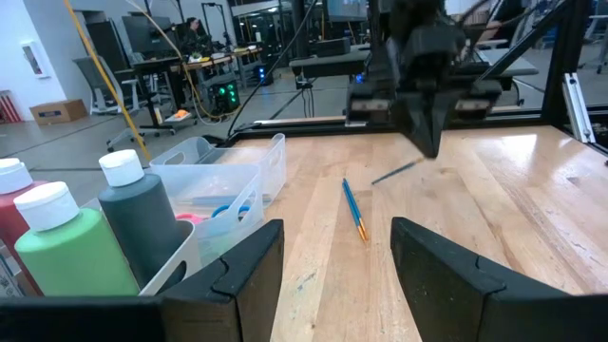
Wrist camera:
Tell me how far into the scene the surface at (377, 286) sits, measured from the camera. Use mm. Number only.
307
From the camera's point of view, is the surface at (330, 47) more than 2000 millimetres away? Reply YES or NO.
NO.
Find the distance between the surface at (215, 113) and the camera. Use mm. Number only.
4687
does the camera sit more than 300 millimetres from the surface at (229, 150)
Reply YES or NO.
YES.
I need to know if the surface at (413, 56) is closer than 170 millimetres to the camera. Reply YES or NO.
NO.
